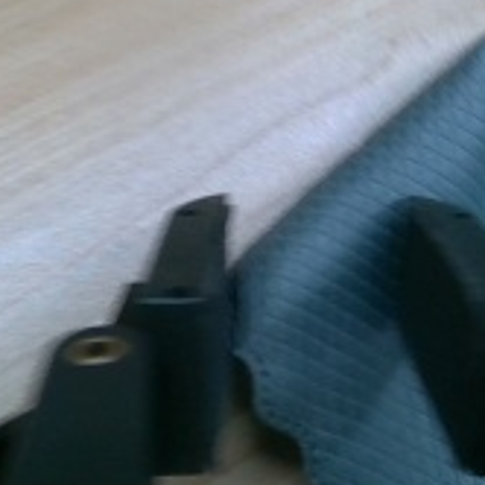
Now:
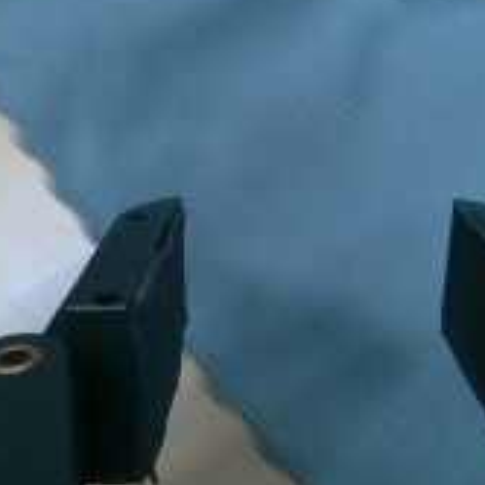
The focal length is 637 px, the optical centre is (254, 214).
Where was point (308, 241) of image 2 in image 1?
out of view
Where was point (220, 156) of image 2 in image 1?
hidden
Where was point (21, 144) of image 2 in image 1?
hidden
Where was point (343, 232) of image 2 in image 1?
out of view
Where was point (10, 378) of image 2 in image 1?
on the gripper
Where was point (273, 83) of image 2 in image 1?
out of view
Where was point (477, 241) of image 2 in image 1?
on the gripper
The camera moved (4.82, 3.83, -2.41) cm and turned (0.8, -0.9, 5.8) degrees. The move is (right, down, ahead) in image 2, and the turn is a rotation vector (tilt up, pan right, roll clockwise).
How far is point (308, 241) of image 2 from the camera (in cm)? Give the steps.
Same point in image 1: out of view, so can't triangulate
Estimated depth ≈ 13.1 cm
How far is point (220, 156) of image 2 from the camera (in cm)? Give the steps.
Same point in image 1: hidden, so can't triangulate
Estimated depth ≈ 13.8 cm
